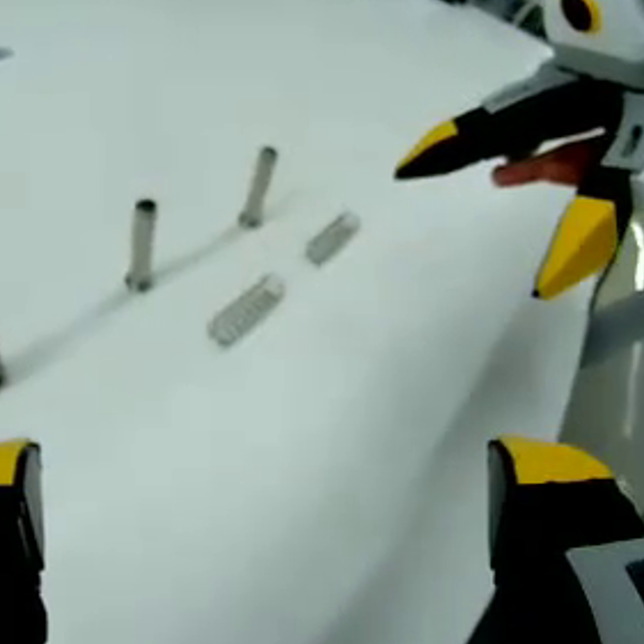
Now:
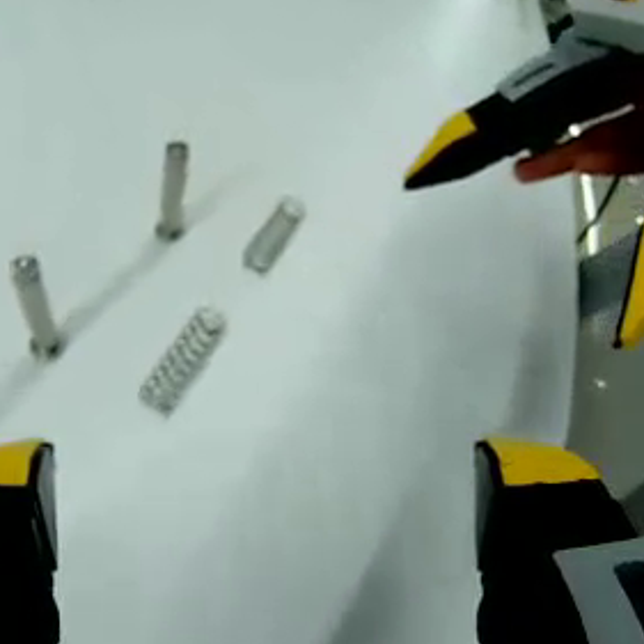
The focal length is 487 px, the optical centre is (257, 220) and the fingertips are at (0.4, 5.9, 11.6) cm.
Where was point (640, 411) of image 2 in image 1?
out of view
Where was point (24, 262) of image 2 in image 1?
[142, 203]
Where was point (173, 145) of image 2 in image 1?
[264, 149]
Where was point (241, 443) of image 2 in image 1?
[281, 401]
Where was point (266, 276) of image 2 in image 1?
[321, 268]
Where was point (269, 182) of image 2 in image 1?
[334, 197]
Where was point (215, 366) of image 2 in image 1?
[270, 323]
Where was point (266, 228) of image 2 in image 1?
[327, 231]
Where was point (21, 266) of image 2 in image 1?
[139, 206]
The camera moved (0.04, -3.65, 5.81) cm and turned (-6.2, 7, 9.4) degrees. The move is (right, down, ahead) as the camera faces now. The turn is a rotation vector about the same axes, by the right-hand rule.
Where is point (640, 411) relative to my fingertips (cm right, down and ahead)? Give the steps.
In image 1: out of view, so can't triangulate
Depth ≈ 20.9 cm
Right of the camera ≈ 23.2 cm
Down from the camera ≈ 11.6 cm
From the fingertips = (right, down, depth) − fingertips = (23.2, 11.6, 20.9) − (0.4, 5.9, 11.6) = (22.8, 5.7, 9.3) cm
Between the fingers? no
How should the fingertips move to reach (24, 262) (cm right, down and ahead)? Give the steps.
In image 1: (142, 203)
Lens distortion: significant, but it mostly cancels in the depth
With the camera's turn undone = (142, 203) rotated by (6.2, -7, -9.4) degrees = (70, 173)
Shift in y = 173 − 262 = -89 px
Pixels from centre = 173 − 220 = -47 px
Depth = (focal length × move down − pixels from centre × move ahead) ÷ shift = (487 × (-3.65) − (-47) × 5.81) ÷ (-89) = (-1777.55 − (-273.07)) ÷ (-89) = -1504.48 ÷ (-89) = 16.9 cm
Right of the camera ≈ -8.8 cm
Down from the camera ≈ 1.6 cm
From the fingertips = (right, down, depth) − fingertips = (-8.8, 1.6, 16.9) − (0.4, 5.9, 11.6) = (-9.2, -4.3, 5.3) cm
Between the fingers? no
